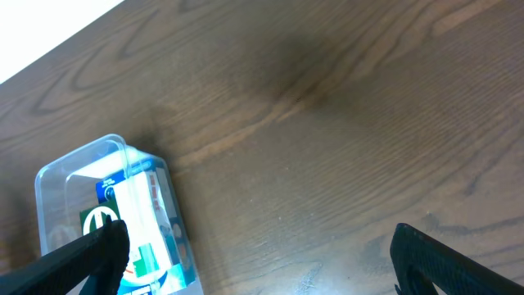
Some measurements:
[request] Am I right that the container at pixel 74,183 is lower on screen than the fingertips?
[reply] No.
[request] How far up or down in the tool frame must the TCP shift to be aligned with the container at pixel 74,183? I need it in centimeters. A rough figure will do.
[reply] Down: 12 cm.
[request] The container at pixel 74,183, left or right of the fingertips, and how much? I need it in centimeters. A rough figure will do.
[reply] Left: 25 cm.
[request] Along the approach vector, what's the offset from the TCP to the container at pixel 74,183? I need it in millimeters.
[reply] 224 mm.
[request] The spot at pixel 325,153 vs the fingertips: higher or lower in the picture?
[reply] Higher.
